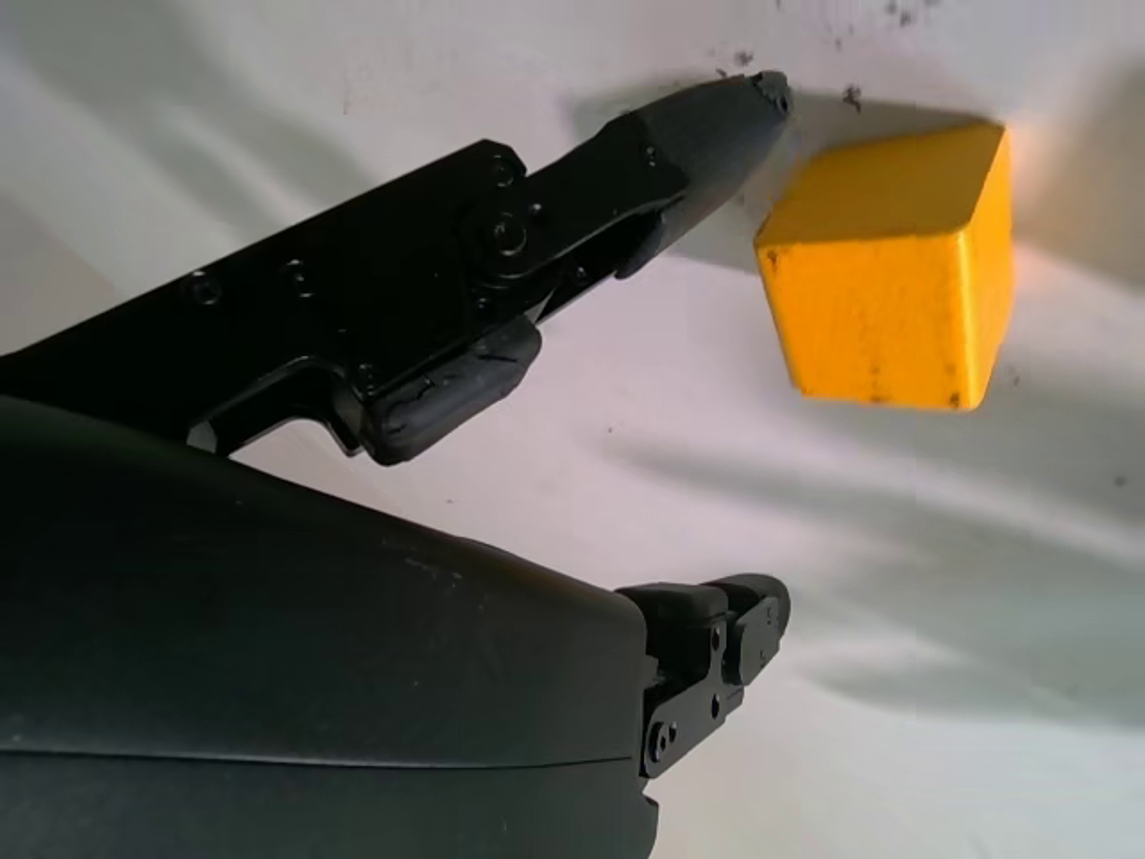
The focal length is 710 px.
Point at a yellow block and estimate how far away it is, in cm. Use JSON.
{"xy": [884, 251], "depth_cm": 14.6}
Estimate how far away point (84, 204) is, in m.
0.433
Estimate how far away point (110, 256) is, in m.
0.468
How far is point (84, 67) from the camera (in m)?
0.335
